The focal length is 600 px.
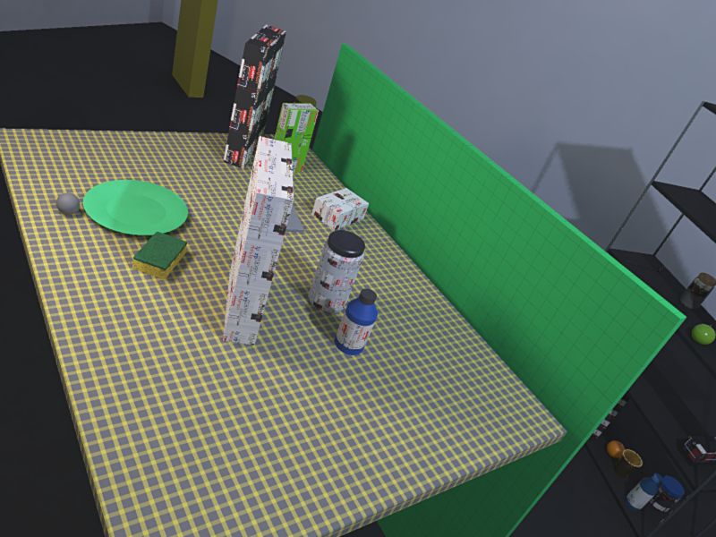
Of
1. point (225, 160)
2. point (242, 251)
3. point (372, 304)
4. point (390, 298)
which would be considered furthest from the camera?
point (225, 160)

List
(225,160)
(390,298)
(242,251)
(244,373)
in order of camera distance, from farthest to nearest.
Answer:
(225,160) → (390,298) → (244,373) → (242,251)

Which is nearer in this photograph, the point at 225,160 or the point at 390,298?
the point at 390,298

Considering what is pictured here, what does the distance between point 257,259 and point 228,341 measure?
184 millimetres

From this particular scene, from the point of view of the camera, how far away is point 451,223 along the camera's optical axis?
4.604 feet

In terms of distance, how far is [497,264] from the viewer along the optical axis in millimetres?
1302

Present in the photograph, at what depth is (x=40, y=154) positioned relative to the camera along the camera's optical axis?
1.320 metres

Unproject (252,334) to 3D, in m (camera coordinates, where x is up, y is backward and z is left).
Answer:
(-0.113, -1.034, 0.181)

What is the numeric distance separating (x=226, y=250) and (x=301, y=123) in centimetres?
43.3

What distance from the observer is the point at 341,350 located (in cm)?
110.1

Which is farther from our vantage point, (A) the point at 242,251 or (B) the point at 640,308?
(B) the point at 640,308

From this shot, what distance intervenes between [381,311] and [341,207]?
314 mm

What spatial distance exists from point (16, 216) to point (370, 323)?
0.715 metres

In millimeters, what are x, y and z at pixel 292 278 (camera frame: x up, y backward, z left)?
(-21, -1231, 134)

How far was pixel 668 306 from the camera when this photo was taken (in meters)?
1.012

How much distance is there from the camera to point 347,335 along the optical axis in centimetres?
107.9

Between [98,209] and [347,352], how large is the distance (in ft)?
1.903

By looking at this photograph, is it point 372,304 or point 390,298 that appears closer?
point 372,304

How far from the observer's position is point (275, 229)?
0.909 meters

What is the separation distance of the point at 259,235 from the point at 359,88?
2.827ft

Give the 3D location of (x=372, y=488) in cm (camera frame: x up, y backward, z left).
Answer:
(-32.5, -89.0, -2.2)

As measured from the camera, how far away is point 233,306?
0.992 metres

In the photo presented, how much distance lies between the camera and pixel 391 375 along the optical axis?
42.98 inches
